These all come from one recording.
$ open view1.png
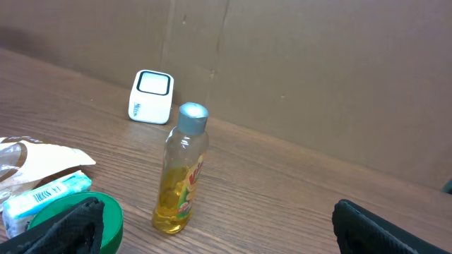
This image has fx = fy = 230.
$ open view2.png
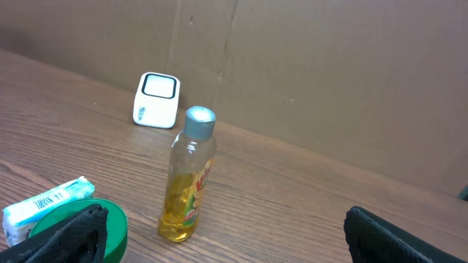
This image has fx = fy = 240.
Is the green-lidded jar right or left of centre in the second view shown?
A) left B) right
A) left
